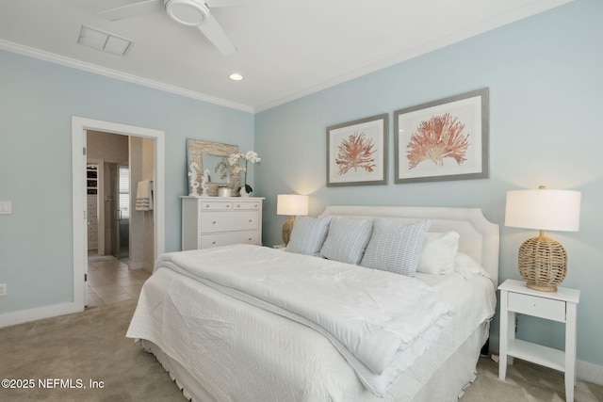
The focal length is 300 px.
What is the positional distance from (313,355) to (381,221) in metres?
1.56

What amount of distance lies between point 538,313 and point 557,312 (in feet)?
0.31

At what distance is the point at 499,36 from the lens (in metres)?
2.35

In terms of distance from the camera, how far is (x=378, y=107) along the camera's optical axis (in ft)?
10.3

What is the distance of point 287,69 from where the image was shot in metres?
3.27

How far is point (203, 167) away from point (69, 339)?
7.79ft

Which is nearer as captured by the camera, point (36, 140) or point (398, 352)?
point (398, 352)

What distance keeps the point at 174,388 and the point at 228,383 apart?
0.77 metres

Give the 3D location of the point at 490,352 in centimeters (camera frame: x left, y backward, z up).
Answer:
(-148, -232, -118)

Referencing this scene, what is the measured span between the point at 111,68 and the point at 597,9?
14.0ft

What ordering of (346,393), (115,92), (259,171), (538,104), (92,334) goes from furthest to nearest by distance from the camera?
(259,171) > (115,92) > (92,334) > (538,104) > (346,393)

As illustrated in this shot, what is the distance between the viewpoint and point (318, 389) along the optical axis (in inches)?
38.6

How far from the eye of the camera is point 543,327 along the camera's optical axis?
7.06 ft

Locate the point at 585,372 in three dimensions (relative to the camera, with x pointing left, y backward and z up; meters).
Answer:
(-1.89, -1.98, -1.14)

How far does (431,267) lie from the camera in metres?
2.10

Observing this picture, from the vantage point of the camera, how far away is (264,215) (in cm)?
462

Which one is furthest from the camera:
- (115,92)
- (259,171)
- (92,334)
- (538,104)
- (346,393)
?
(259,171)

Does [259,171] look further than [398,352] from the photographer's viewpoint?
Yes

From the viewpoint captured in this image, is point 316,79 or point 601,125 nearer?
point 601,125

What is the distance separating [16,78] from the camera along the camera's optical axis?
2834mm

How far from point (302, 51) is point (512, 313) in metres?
2.77

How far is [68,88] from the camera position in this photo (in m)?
3.10

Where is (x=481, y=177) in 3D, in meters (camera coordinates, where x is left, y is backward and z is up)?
(-1.47, -2.42, 0.19)
